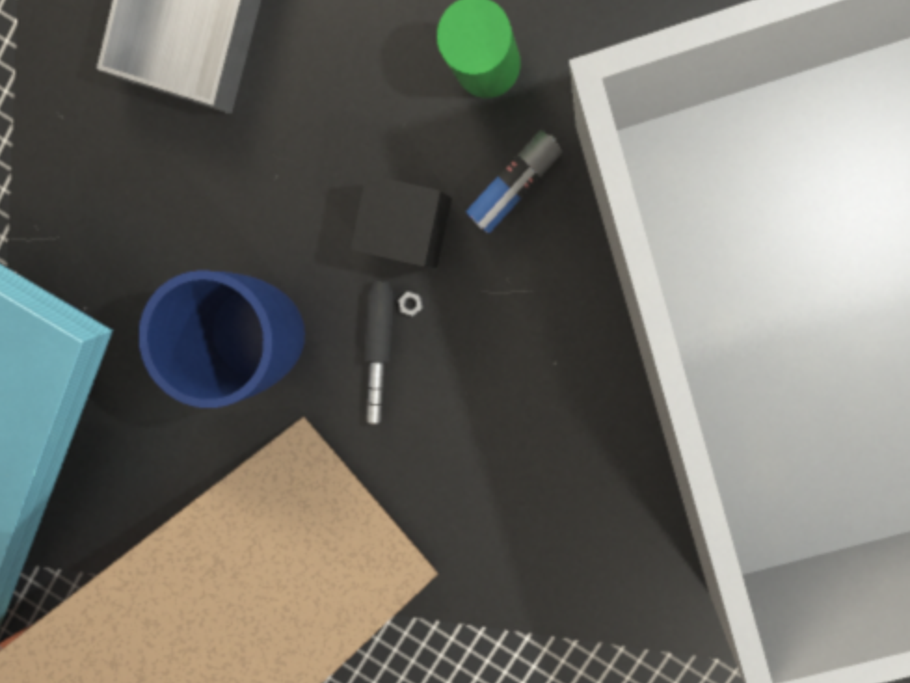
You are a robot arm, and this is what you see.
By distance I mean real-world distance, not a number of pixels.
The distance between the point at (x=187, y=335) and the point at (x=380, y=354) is 3 inches.
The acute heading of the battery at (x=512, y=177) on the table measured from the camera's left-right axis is 47 deg.
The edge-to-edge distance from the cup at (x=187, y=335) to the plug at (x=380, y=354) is 1 inch.
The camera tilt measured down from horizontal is 81 deg.
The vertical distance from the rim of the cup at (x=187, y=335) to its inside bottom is 2 inches.
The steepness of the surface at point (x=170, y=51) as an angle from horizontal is 0 deg.
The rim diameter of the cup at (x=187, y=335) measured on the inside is 2 inches.
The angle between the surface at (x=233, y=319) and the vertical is 90 deg.
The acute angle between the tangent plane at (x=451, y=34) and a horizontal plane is 0 deg.
